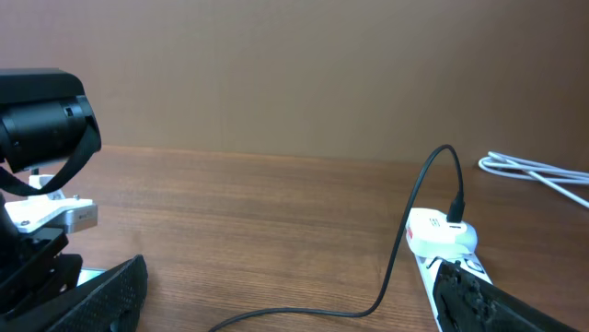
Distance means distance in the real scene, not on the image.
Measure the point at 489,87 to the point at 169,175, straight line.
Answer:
61.7 centimeters
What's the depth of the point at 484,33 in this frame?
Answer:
51.2 centimeters
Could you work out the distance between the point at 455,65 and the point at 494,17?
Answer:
9.0 centimeters
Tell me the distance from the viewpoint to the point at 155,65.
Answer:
59.7 centimeters
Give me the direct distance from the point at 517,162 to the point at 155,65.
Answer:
74.3 centimeters
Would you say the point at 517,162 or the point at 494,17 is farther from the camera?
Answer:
the point at 517,162
